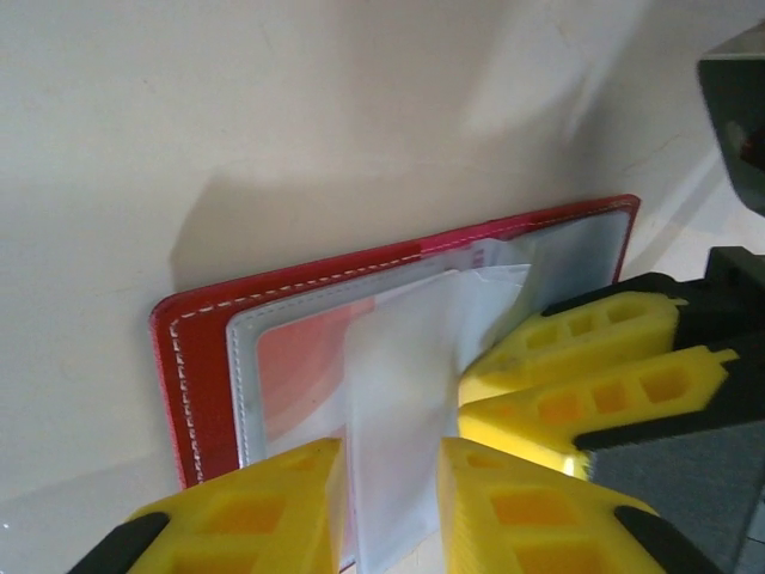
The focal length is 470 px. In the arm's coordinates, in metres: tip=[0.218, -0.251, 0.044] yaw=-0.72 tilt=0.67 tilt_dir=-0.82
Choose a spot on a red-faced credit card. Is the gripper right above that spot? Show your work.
Red-faced credit card: pixel (293, 365)
Going straight down, the gripper lands at: (333, 403)
Gap right in the picture ≈ -0.008 m
Gap up in the picture ≈ 0.014 m
Picture right, in the arm's axes = (cos(yaw), sin(yaw)) = (cos(-0.72), sin(-0.72)) = (0.752, -0.659)
Picture up, in the arm's axes = (-sin(yaw), cos(yaw)) = (0.659, 0.752)
Move = gap right × picture right + gap up × picture up = -0.008 × (0.752, -0.659) + 0.014 × (0.659, 0.752) = (0.003, 0.016) m
Goal = tip + move = (0.218, -0.251) + (0.003, 0.016) = (0.221, -0.235) m
Distance to move = √(0.003² + 0.016²) = 0.016 m
Lined up (within 0.02 m)? 0.016 < 0.02, so yes
